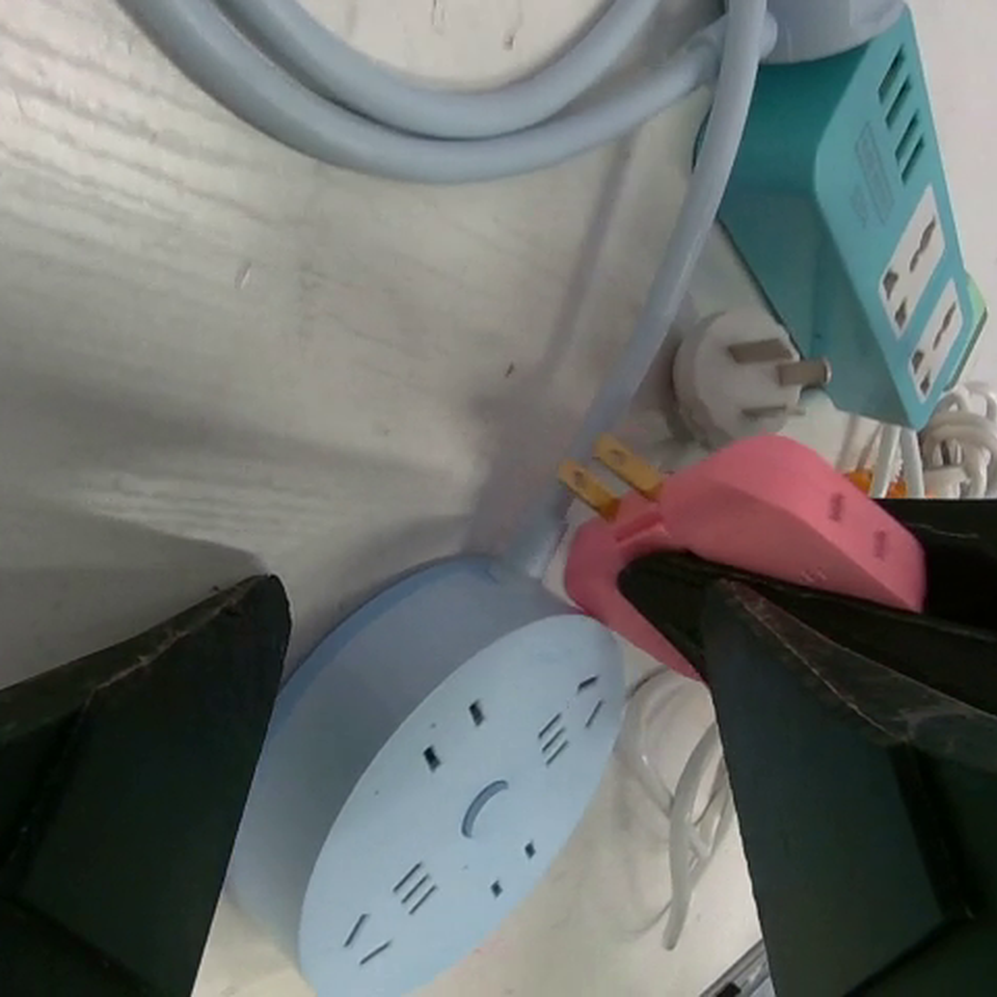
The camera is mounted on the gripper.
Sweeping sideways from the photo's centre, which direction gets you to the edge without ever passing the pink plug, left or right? Left.
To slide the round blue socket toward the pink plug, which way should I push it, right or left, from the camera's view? Right.
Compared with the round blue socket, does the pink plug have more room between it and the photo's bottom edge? Yes.
